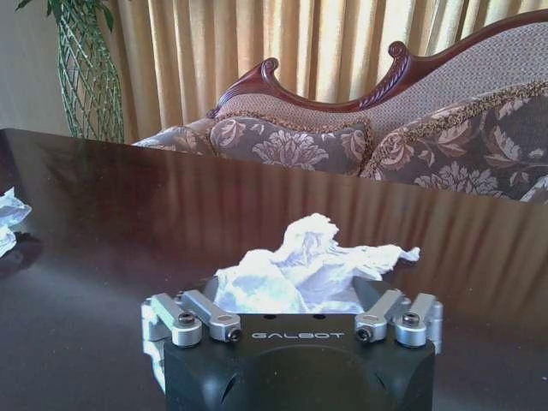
**hey which is further back, the point at column 291, row 145 or the point at column 514, row 303
Reply in plain English.**
Of the pair the point at column 291, row 145 and the point at column 514, row 303, the one farther out is the point at column 291, row 145.

**How far away does the point at column 303, row 200 sit from the point where this was shot? Reply in plain English.**
The range from the camera to the point at column 303, row 200 is 0.36 m.

**What's the spatial distance between the point at column 430, row 120 and the point at column 408, row 94? Reply in plain English.**
The distance of the point at column 430, row 120 from the point at column 408, row 94 is about 0.24 m.

**Of the point at column 363, row 225 and the point at column 332, row 33, which sits deeper in the scene? Reply in plain English.**
Checking the point at column 363, row 225 against the point at column 332, row 33, the farther from the camera turns out to be the point at column 332, row 33.

**How far apart are the point at column 332, row 33 and the point at column 303, row 200 in real space, point to point? Reply in plain English.**
The 3D distance between the point at column 332, row 33 and the point at column 303, row 200 comes to 1.81 m.

**Which has the larger depth value, the point at column 408, row 94 or the point at column 430, row 120? Reply in plain English.**
As for the point at column 408, row 94 and the point at column 430, row 120, the farther away is the point at column 408, row 94.

**Can you estimate how far the point at column 514, row 303 is from the point at column 363, row 225? Reply in plain English.**
The point at column 363, row 225 and the point at column 514, row 303 sit about 0.13 m from each other.

